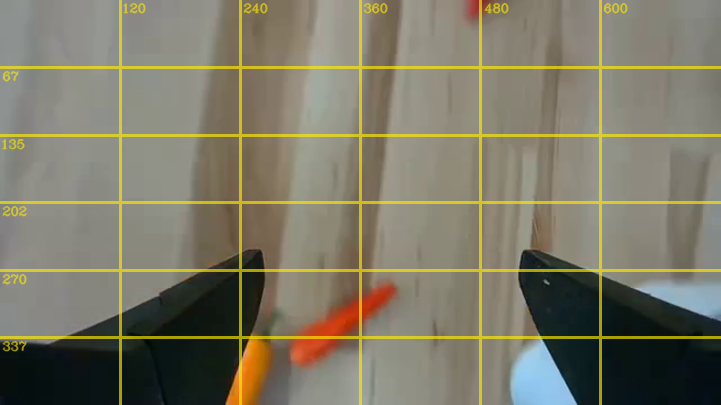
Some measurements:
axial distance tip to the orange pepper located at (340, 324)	4.0 centimeters
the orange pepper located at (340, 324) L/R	left
